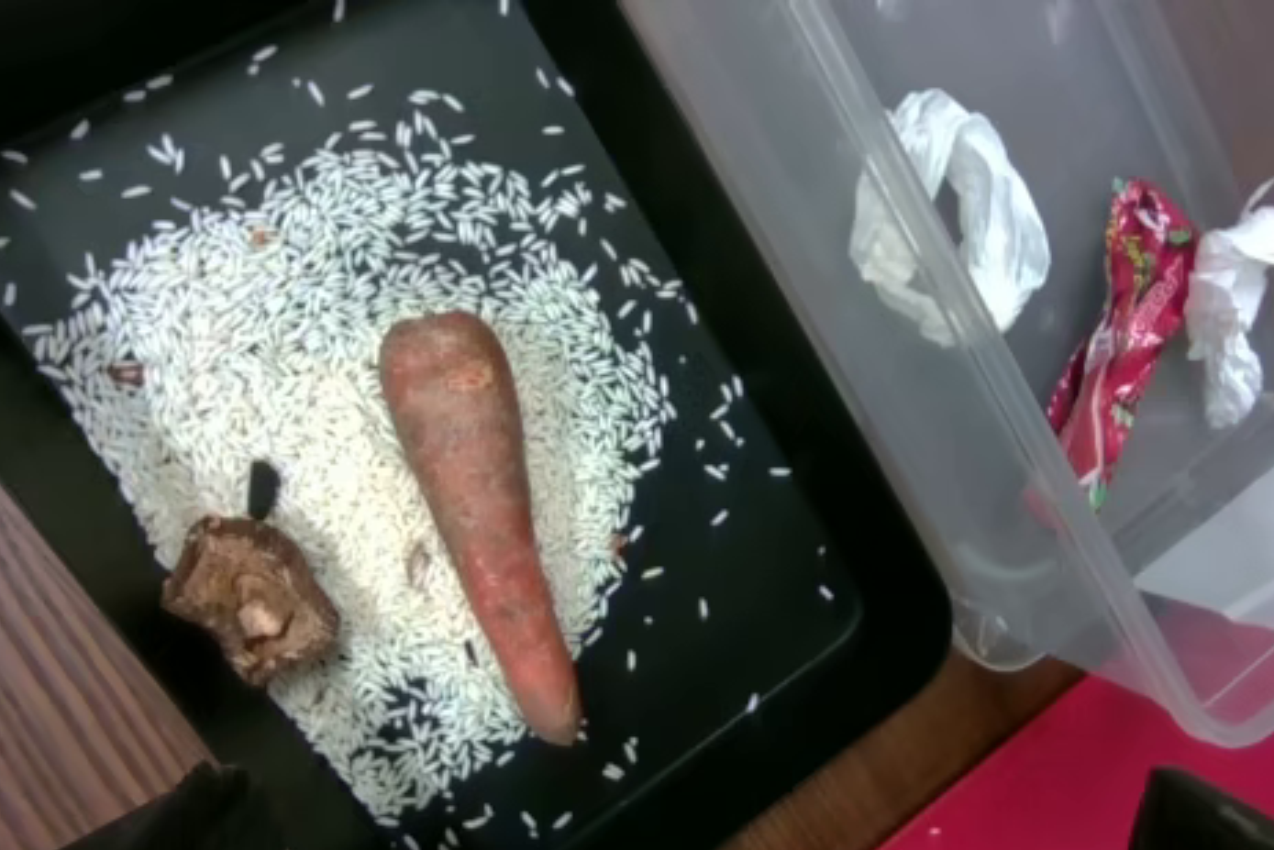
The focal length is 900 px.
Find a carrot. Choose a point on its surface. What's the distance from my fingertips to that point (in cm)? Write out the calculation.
Where the fingertips would meet: at (696, 814), depth ≈ 9.5 cm
Carrot: at (444, 361), depth ≈ 22.8 cm
Ahead = object depth - fingertip depth = 22.8 - 9.5 = 13.3 cm
Right of the fingertips ≈ -6.6 cm
Down from the fingertips ≈ -6.8 cm
Straight-line distance = sqrt(ahead^2 + right^2 + down^2) = sqrt(13.3^2 + (-6.6)^2 + (-6.8)^2) = 16.3 cm
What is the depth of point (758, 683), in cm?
29.3
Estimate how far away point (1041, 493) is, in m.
0.21
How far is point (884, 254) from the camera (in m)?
0.21
